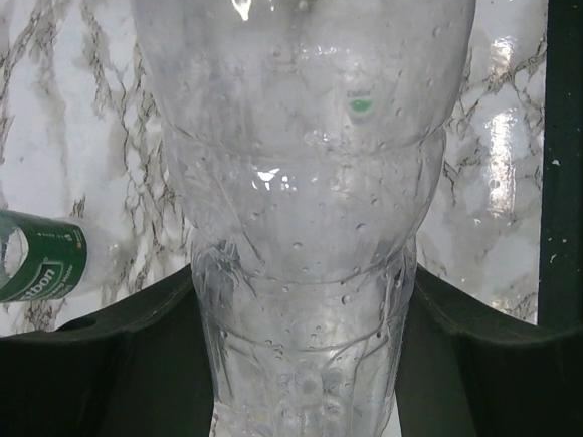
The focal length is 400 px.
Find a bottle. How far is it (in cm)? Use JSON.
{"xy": [52, 258], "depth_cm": 25.1}
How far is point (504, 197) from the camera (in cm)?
28.7
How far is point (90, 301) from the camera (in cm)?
33.1
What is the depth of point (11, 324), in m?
0.34
